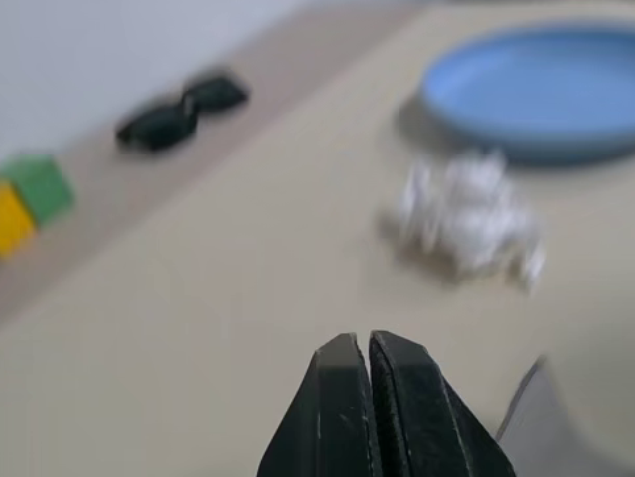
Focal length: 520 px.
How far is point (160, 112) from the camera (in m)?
0.453
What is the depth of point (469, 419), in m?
0.070
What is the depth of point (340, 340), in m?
0.092
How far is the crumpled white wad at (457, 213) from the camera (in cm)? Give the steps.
Physical size ≈ 7.4 cm
Edges: (395, 204), (538, 225)
Size in the image = √((538 - 395)² + (225 - 204)²) = 145 px
Distance from the camera = focal length × physical size / size in the image = 520 × 7.4 / 145 = 26.5 cm
